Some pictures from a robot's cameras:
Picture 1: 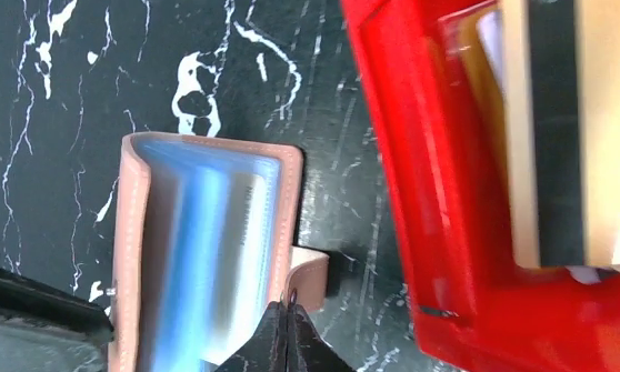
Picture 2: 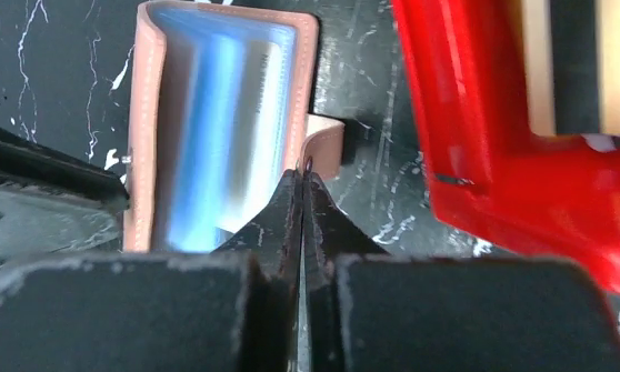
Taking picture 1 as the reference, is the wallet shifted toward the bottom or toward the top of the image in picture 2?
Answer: Toward the top.
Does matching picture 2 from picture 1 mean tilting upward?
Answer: No.
